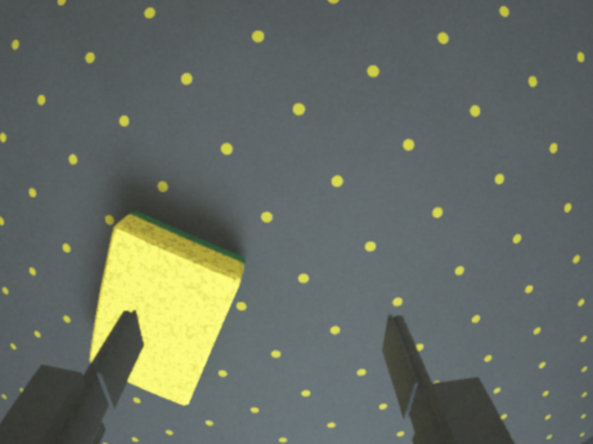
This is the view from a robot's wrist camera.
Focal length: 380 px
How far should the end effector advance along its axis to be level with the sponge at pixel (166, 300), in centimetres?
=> 6.2 centimetres
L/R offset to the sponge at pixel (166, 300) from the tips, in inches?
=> Left 2.3 inches
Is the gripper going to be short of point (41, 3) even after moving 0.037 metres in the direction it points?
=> Yes
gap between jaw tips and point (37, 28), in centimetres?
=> 21.3 centimetres
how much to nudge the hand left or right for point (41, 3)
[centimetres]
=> Left 13.8 centimetres
